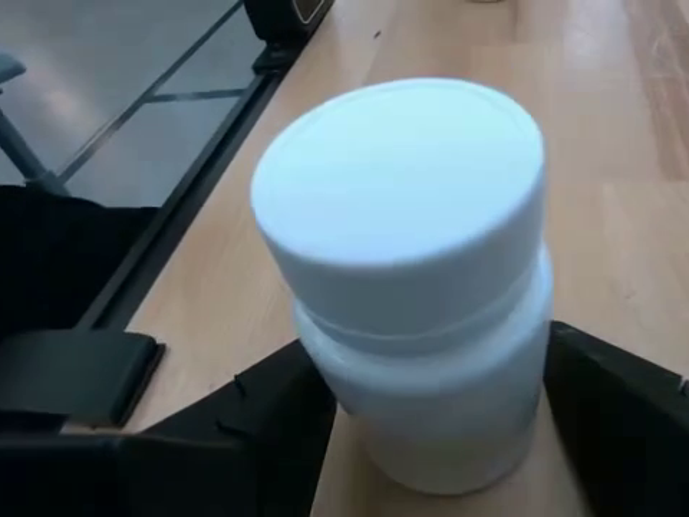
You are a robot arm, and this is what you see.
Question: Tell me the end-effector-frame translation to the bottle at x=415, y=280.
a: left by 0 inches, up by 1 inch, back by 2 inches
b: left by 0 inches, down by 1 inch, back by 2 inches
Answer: a

